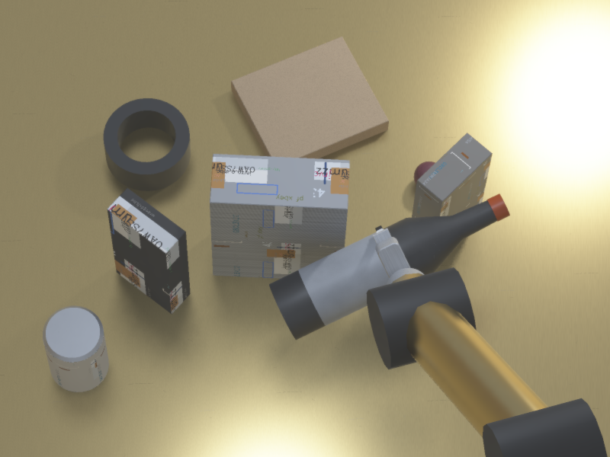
> the box at pixel [310, 103] vs the point at [438, 308], which is further away
Answer in a sentence.
Given the box at pixel [310, 103] and the point at [438, 308], the farther one from the lens is the box at pixel [310, 103].
> I wonder if the point at [454, 388] is further away from the camera than the point at [507, 281].
No.
> What's the distance from my viewpoint to the can at pixel [75, 349] (m)? Answer in a sentence.
From the lens, the can at pixel [75, 349] is about 2.60 meters away.
> How far into the scene is the point at [310, 271], counting from the camera (m)? Answer in a sentence.
The range from the camera to the point at [310, 271] is 2.61 meters.
> Estimate the camera's range to the point at [26, 236]. (Unit: m) Answer in a sentence.
From where the picture was taken, the point at [26, 236] is about 2.79 meters away.
> depth of the point at [80, 405]
(Unit: m) Tell me briefly.
The point at [80, 405] sits 2.69 meters from the camera.
